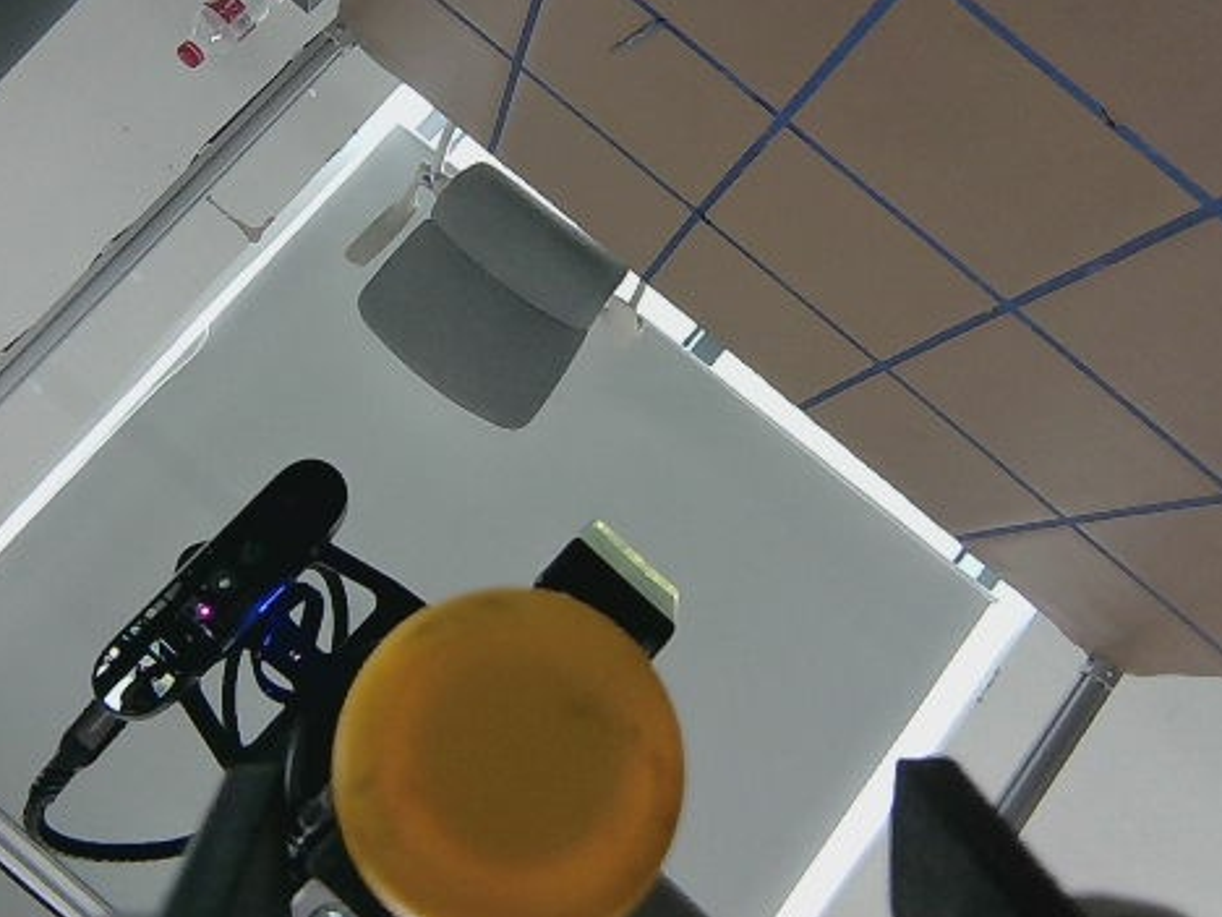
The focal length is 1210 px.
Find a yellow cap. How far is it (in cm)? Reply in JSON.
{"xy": [507, 764], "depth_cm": 14.4}
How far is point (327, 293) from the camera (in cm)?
256.3
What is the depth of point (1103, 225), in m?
0.835
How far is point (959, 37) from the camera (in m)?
0.785
